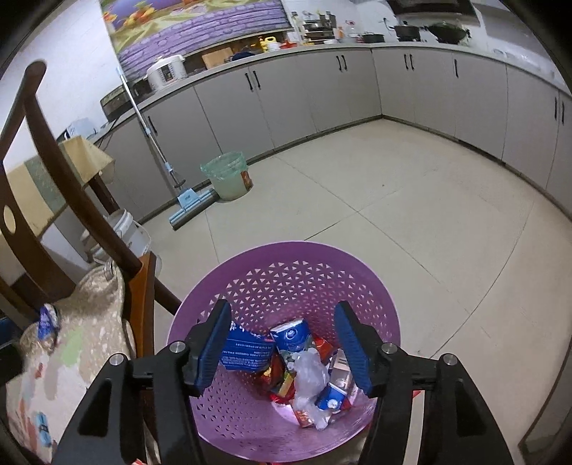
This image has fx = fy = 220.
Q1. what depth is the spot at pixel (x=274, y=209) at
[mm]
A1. 1043mm

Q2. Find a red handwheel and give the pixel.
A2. no red handwheel visible

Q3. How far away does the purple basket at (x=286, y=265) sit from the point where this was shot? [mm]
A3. 256mm

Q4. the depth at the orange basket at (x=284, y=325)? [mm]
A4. not in view

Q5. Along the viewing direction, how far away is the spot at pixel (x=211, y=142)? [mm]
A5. 1291mm

